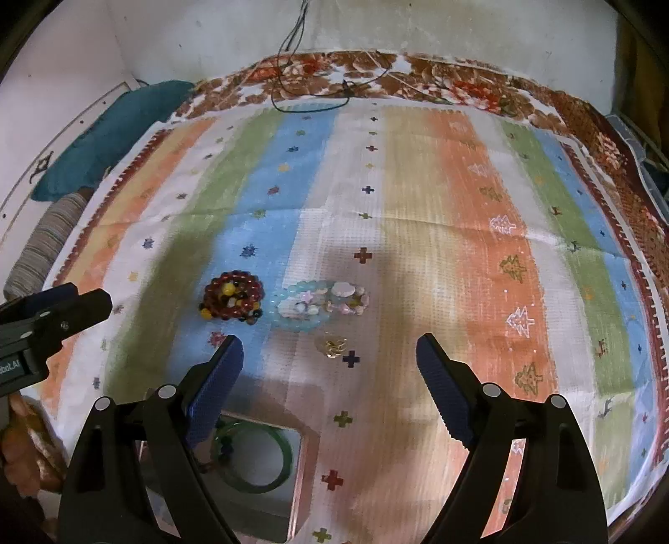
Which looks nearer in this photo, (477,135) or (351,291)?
(351,291)

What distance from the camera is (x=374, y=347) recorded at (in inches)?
9.11

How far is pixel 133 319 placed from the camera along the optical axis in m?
0.263

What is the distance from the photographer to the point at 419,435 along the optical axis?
0.180 meters

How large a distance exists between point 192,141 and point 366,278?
56.9cm

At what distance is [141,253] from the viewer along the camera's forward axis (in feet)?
1.068

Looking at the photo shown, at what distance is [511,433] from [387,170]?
37.6 centimetres

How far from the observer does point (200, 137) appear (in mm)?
512

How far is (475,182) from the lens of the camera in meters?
0.343

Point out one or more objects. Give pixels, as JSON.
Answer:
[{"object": "green bangle", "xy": [251, 456]}, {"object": "small box", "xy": [279, 506]}]

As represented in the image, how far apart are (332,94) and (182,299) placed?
0.610 meters

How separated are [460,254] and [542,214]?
0.668 feet

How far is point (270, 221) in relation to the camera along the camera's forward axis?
331 mm

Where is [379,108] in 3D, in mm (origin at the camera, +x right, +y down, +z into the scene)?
(104, -381, 497)

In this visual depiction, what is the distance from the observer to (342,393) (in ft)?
0.697

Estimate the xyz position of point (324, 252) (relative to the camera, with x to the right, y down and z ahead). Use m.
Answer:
(-0.011, -0.025, 0.294)

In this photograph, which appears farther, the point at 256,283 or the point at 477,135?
the point at 477,135

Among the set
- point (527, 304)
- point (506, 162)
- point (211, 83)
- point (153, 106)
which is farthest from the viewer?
point (211, 83)
